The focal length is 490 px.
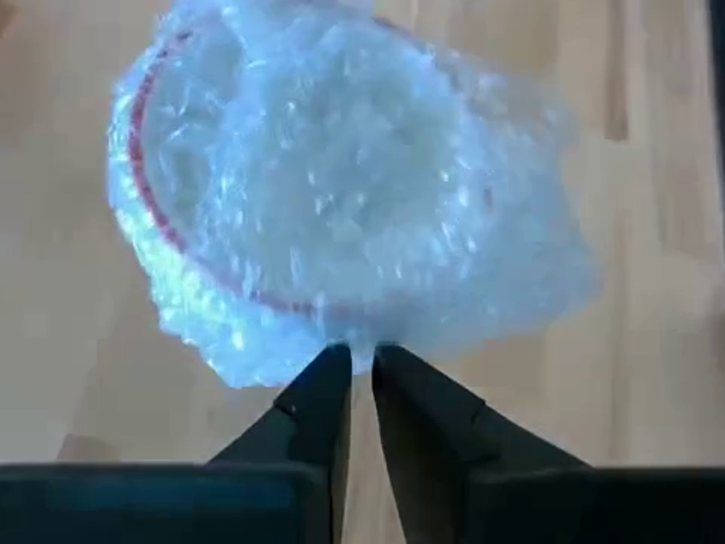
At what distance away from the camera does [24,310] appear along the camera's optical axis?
0.173 m

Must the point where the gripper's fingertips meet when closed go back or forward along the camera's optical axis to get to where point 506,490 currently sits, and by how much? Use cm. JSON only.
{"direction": "back", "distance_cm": 6.1}

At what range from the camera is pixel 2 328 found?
0.553 feet

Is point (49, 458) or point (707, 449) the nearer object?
point (49, 458)

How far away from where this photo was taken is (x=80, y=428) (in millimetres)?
166

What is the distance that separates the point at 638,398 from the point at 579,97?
165 millimetres

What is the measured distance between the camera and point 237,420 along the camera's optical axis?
0.597 feet

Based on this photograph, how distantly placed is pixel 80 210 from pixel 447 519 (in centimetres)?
18.8

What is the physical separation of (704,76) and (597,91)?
8.3cm

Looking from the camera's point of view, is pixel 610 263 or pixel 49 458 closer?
pixel 49 458

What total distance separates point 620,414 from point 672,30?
253 mm

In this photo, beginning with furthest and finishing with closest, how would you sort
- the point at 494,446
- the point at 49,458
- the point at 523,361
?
the point at 523,361, the point at 49,458, the point at 494,446

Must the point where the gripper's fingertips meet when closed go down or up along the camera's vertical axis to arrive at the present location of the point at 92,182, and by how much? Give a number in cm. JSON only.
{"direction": "up", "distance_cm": 5.8}

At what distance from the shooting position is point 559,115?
27.8 centimetres

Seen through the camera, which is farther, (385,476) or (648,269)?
(648,269)

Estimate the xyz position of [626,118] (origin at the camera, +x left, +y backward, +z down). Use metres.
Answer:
(-0.149, -0.292, -0.087)

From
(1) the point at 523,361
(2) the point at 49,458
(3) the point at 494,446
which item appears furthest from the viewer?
(1) the point at 523,361

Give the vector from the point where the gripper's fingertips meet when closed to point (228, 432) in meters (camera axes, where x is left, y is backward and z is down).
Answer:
(0.050, -0.070, 0.041)

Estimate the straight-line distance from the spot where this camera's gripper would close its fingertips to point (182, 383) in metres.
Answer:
0.101

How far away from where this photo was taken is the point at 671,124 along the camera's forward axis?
30.0 cm

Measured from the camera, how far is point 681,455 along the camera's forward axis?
0.230 meters

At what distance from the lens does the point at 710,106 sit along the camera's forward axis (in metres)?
0.314

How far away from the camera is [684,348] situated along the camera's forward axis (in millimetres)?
250

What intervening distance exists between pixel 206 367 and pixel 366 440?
6.9cm

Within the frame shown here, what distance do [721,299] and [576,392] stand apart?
105 millimetres

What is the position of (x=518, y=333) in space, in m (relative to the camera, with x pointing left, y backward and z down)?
(-0.070, -0.228, 0.028)

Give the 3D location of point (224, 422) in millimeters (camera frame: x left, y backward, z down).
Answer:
(53, -180, 57)
